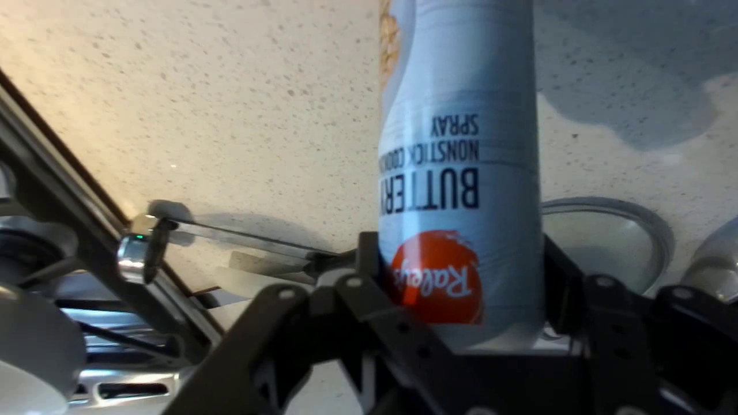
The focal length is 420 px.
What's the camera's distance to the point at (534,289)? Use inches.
5.0
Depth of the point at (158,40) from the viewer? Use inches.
9.4
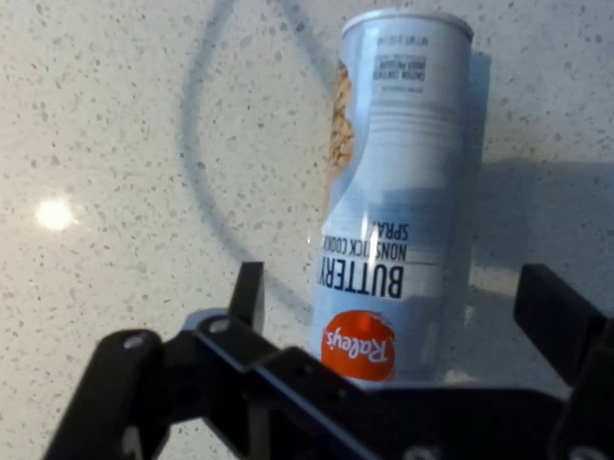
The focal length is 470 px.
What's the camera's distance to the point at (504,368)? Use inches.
9.9
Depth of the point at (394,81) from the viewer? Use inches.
7.3
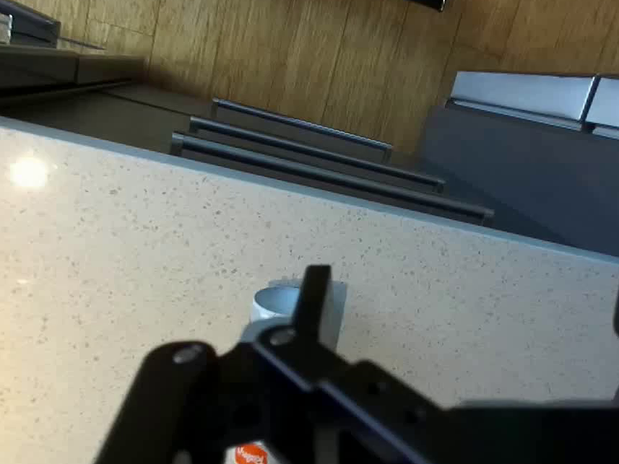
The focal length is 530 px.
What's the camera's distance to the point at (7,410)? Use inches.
18.7
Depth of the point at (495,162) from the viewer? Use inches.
37.1
